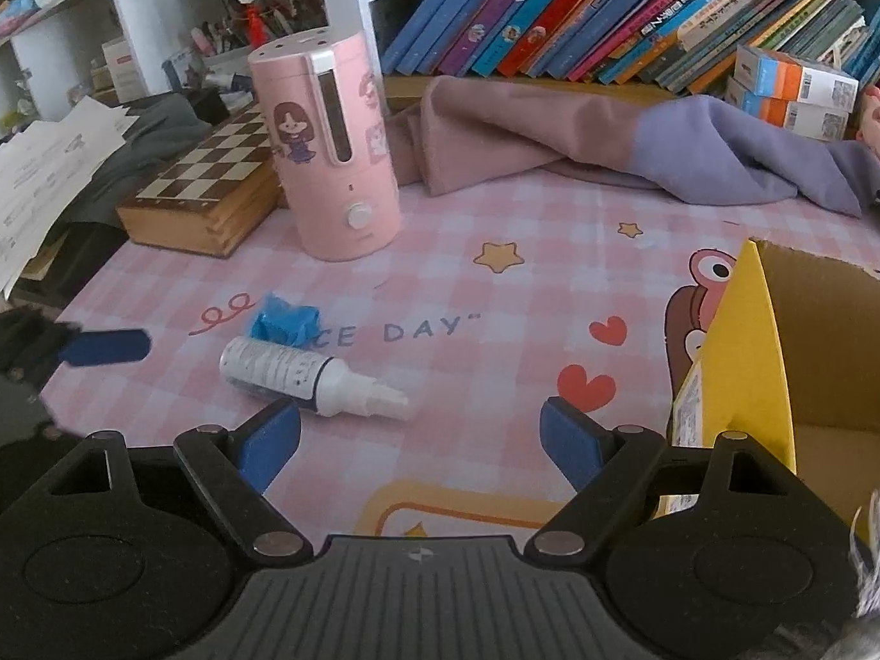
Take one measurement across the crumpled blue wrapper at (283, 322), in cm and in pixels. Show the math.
Real size ≈ 4.5 cm
Edges: (255, 314), (321, 334)
Size in the image = √((321 - 255)² + (334 - 314)²) = 69 px
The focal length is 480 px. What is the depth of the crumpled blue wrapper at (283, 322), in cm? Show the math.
Distance = focal length · real size / size in the image = 480 · 4.5 / 69 = 31.3 cm
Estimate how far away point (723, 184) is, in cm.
35.2
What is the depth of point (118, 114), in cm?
52.8
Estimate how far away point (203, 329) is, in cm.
33.1
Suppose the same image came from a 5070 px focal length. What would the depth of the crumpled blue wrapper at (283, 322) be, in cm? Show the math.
Distance = focal length · real size / size in the image = 5070 · 4.5 / 69 = 330.7 cm
